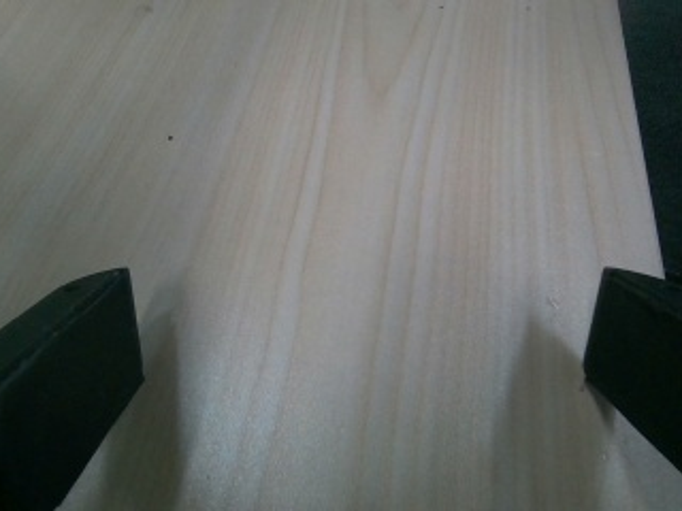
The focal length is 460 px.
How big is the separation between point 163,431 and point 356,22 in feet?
0.426

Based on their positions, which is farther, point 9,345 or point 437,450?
point 437,450

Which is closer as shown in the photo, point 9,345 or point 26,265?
point 9,345

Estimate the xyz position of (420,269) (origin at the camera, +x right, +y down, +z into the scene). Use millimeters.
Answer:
(19, 3, 110)

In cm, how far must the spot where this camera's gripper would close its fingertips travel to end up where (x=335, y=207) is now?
2.0

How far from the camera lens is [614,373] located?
0.082m

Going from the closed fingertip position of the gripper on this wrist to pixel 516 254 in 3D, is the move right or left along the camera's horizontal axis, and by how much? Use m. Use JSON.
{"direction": "right", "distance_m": 0.039}

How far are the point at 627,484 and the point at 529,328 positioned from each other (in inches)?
1.33

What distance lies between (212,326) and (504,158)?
8.7 cm

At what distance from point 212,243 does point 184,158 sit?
27 mm

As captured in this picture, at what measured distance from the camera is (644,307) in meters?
0.074

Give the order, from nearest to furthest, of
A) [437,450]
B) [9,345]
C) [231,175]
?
1. [9,345]
2. [437,450]
3. [231,175]

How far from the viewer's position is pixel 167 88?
131 mm

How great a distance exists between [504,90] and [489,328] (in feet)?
0.243

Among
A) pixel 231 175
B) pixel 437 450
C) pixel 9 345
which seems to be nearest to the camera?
pixel 9 345

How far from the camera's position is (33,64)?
0.132m

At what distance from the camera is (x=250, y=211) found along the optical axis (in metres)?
0.114

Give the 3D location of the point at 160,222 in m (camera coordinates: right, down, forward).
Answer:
(-0.044, -0.008, 0.111)

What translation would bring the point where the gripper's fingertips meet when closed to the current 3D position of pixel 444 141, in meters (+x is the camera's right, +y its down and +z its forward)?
(0.025, -0.039, 0.014)

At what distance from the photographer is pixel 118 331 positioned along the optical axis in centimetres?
7.6

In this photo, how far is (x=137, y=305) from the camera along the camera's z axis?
3.99 inches

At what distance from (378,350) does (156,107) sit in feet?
0.296

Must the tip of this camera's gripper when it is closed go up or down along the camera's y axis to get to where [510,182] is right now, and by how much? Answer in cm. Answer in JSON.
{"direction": "up", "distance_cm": 2.7}

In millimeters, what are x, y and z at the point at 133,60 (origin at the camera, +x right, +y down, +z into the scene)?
(-62, -59, 135)

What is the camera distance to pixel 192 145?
0.401 feet

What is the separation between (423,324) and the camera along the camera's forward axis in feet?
0.341

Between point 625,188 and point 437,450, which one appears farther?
point 625,188
